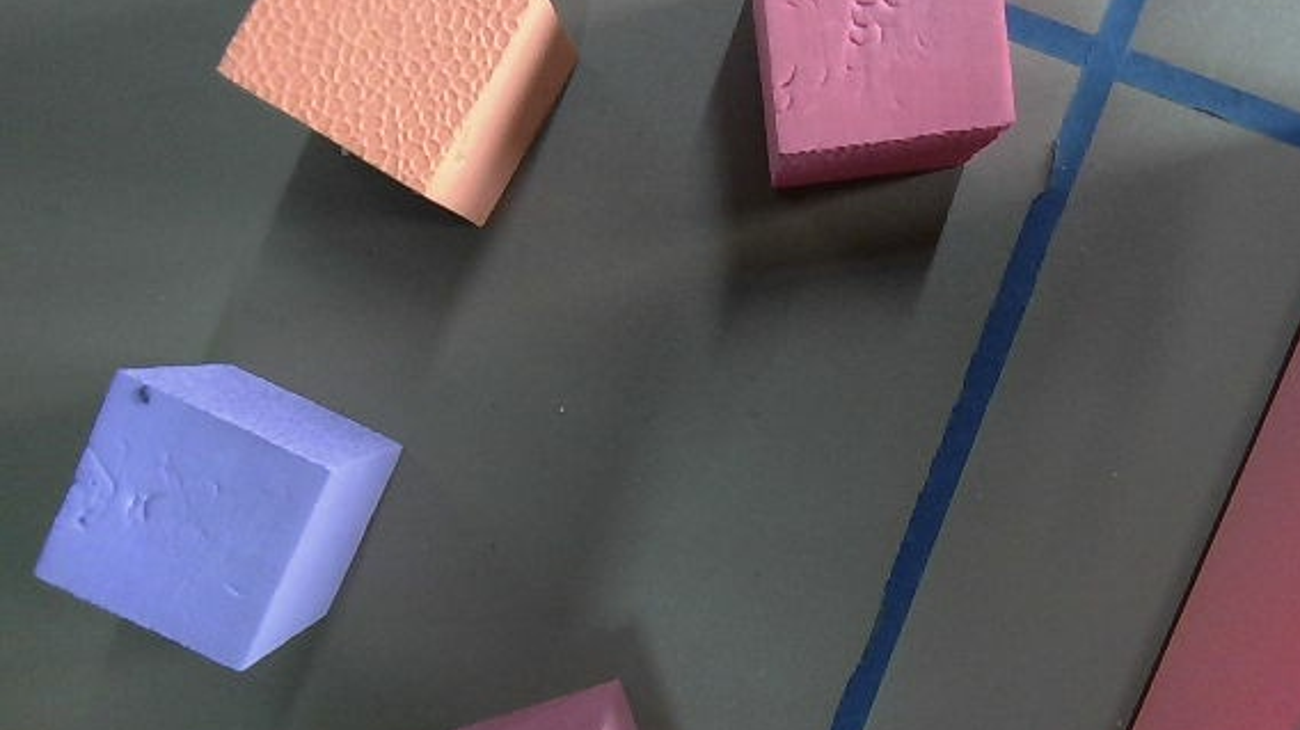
Q: the purple cube at (216, 511) broader than 20 cm
True or false?
A: false
Q: Can you tell how far the purple cube at (216, 511) is from the camera (cm)?
A: roughly 27.4 cm
